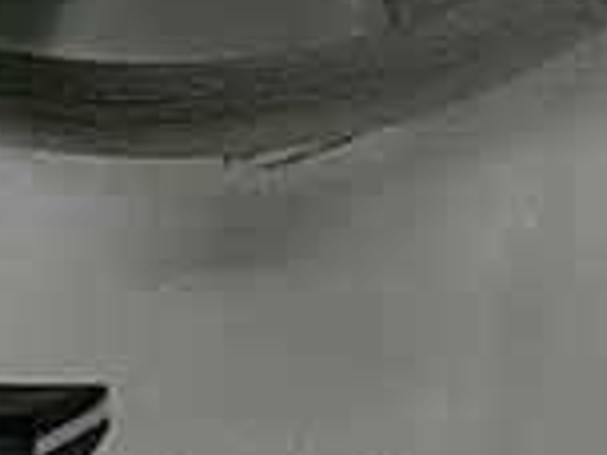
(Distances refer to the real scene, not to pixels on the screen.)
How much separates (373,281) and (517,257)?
32 mm

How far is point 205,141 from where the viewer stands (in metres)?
0.150

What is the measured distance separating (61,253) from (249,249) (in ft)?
0.126

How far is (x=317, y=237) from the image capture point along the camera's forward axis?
19.1 cm

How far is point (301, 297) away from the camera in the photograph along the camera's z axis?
7.58 inches

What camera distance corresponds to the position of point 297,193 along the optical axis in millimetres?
191

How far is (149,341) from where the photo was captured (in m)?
0.196

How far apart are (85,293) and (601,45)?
12.3 cm

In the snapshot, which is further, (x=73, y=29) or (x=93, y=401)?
(x=73, y=29)

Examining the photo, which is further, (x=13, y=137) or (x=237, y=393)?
(x=237, y=393)

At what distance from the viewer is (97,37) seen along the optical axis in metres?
0.186

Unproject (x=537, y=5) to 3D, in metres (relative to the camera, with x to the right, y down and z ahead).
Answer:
(0.039, -0.037, 0.140)

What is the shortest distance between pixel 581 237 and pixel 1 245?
12.3cm

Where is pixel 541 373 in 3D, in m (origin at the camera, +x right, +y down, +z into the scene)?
(0.052, 0.033, 0.189)

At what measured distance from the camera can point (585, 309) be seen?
0.612ft

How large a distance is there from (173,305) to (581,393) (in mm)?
90

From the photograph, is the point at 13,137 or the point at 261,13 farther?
the point at 261,13

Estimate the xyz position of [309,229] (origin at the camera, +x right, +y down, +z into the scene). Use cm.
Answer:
(0.2, 0.0, 19.1)

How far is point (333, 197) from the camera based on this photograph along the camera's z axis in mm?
190

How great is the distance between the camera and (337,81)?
144 millimetres

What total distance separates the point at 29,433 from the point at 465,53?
0.087 meters
